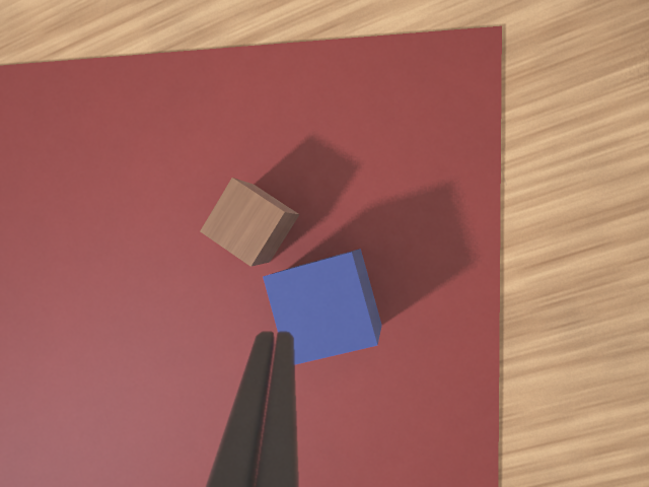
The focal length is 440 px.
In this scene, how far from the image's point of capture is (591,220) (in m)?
0.18

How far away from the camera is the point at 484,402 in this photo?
191 mm

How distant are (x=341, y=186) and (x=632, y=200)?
0.12 meters

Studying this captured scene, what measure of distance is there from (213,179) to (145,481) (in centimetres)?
15.4

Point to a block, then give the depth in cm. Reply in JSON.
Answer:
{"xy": [326, 306], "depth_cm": 16.6}

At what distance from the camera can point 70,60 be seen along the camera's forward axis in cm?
22.2

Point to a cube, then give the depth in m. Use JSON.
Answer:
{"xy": [248, 222], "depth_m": 0.180}

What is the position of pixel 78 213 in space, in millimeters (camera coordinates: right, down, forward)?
(-124, -15, 223)

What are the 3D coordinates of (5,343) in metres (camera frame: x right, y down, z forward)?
(-0.168, 0.053, 0.233)

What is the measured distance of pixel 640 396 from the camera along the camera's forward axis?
0.18 metres

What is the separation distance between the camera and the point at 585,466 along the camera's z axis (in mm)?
187

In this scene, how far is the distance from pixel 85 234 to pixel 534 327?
217 mm

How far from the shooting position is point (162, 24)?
215mm

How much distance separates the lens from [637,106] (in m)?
0.18

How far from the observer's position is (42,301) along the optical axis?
0.749 feet

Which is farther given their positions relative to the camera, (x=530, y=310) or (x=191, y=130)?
(x=191, y=130)

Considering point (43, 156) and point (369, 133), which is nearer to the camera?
point (369, 133)

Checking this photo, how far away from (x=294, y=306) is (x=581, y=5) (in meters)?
0.17
